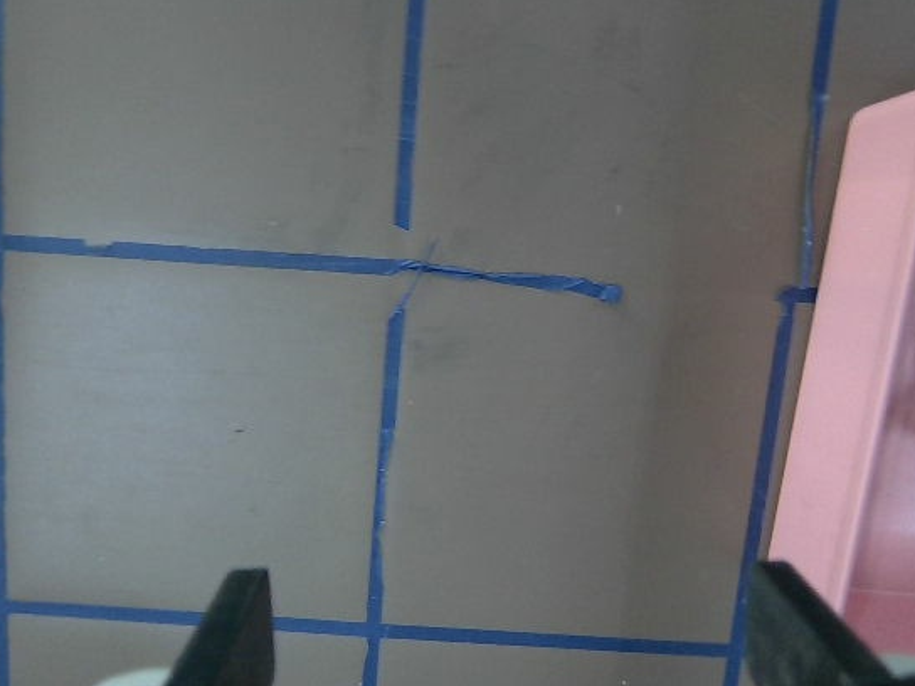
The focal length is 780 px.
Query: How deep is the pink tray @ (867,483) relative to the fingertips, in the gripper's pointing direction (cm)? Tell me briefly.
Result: Something like 22.5cm.
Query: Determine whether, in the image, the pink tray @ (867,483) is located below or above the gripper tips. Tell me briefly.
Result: The pink tray @ (867,483) appears above the gripper tips in the image.
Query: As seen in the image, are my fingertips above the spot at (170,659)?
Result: Yes.
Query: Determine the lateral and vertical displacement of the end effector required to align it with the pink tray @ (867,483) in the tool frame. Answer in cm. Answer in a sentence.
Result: Move 19.6cm to the right and 5.6cm down.
